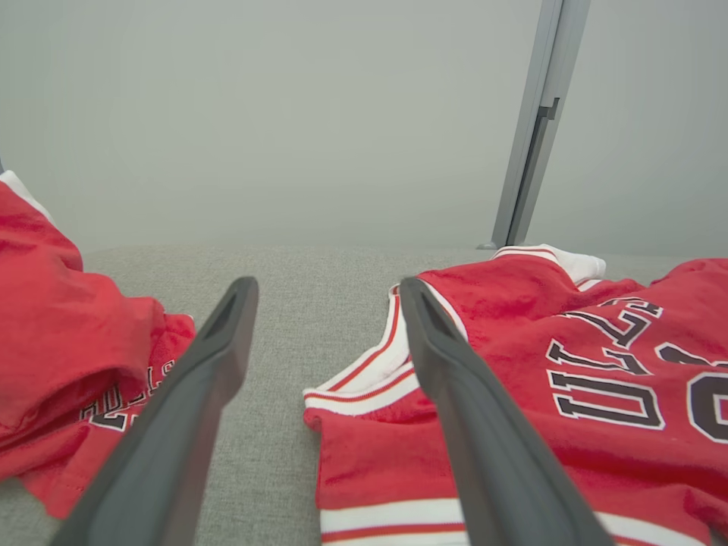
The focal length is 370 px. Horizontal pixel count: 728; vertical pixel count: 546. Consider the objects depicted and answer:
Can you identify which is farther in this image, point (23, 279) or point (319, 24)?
point (319, 24)

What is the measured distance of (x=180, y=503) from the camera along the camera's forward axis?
59 mm

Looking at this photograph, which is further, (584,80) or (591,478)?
(584,80)

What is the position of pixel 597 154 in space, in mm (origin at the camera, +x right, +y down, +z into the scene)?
(404, -206, 659)

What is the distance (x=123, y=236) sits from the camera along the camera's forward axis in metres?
0.77

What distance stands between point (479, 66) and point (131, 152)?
644 millimetres

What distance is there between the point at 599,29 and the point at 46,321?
0.76 metres

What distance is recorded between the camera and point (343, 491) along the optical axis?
164 millimetres

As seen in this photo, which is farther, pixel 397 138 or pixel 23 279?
pixel 397 138

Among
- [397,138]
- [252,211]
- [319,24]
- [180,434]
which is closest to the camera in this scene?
[180,434]

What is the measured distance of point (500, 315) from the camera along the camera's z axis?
29.2 cm

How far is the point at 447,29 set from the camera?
0.57m

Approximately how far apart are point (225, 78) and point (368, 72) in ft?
0.80

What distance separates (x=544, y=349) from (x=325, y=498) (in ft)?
0.52

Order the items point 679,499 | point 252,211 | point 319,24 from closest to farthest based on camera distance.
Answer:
point 679,499 < point 319,24 < point 252,211

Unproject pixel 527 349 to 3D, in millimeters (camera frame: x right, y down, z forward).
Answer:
(99, 46, 233)

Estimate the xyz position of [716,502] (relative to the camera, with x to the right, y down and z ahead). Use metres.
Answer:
(0.154, 0.101, 0.165)

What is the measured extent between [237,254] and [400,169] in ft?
1.25

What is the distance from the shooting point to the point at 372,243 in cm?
76.1

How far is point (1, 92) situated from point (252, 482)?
880 millimetres

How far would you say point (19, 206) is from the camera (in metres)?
0.23

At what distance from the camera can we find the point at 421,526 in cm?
16.6

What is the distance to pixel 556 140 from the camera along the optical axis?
2.133 feet
